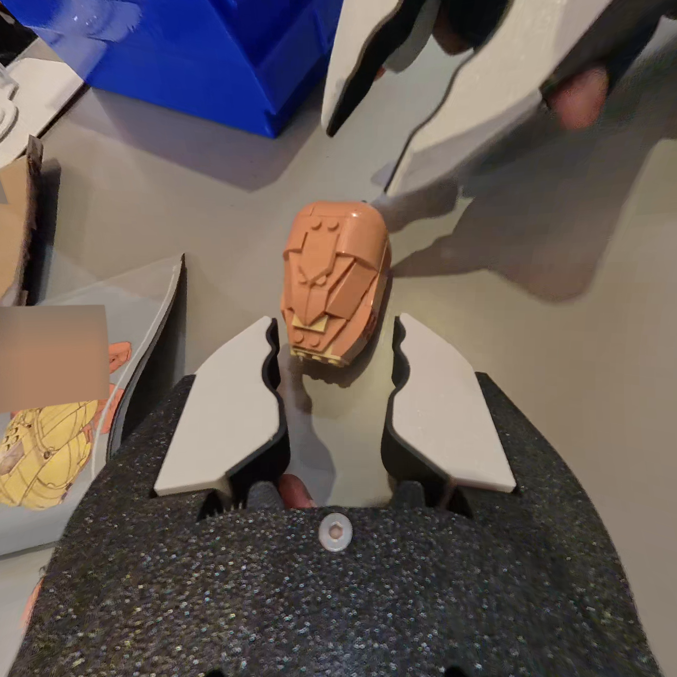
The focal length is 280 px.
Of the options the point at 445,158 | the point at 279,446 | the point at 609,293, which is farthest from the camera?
the point at 609,293

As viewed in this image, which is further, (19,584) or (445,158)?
(19,584)

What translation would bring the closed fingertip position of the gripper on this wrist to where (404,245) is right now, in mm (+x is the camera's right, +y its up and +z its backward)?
(40, 46, -24)

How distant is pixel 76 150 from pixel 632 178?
0.435 meters

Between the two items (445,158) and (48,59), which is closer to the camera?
(445,158)

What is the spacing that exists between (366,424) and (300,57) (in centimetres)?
23.2

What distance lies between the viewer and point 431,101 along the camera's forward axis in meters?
0.199

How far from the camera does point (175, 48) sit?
0.598ft

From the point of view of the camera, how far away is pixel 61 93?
0.304 m

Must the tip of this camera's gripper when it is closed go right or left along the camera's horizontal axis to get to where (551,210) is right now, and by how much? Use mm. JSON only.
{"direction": "right", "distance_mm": 117}

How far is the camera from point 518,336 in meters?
0.139

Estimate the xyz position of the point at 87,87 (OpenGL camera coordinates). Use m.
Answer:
(-0.270, 0.269, -0.305)

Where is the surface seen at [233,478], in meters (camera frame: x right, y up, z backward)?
(-0.023, -0.031, -0.063)

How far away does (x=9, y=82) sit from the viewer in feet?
1.074

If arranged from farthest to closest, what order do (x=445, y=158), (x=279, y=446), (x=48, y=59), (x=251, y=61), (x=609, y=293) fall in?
(x=48, y=59)
(x=251, y=61)
(x=609, y=293)
(x=445, y=158)
(x=279, y=446)

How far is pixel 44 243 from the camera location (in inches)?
9.34

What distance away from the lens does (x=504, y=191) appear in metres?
0.165

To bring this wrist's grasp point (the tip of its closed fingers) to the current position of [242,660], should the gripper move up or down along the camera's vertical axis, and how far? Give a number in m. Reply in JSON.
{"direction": "down", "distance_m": 0.052}

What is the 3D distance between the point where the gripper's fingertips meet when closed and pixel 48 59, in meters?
0.522

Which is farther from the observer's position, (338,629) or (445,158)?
(445,158)

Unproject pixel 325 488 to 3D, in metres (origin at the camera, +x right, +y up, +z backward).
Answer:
(-0.006, -0.072, -0.136)

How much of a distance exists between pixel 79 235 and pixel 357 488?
286 millimetres

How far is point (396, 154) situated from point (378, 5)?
9.8 cm

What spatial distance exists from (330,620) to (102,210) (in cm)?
31.2

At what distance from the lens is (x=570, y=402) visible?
126 millimetres

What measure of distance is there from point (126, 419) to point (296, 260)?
14.3 cm

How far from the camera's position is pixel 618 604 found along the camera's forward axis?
0.147 feet
